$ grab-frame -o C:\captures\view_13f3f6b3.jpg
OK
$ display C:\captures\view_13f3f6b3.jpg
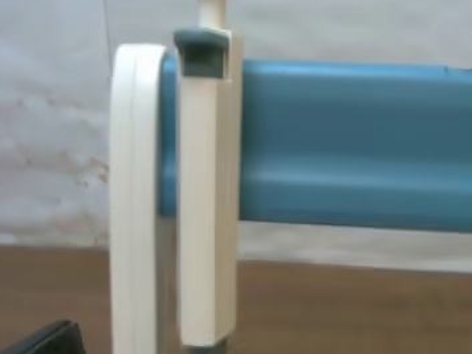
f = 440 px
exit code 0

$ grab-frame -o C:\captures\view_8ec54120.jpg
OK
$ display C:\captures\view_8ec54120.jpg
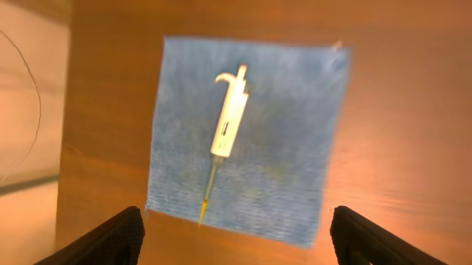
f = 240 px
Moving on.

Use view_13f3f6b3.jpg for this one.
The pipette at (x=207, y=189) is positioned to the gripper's left.
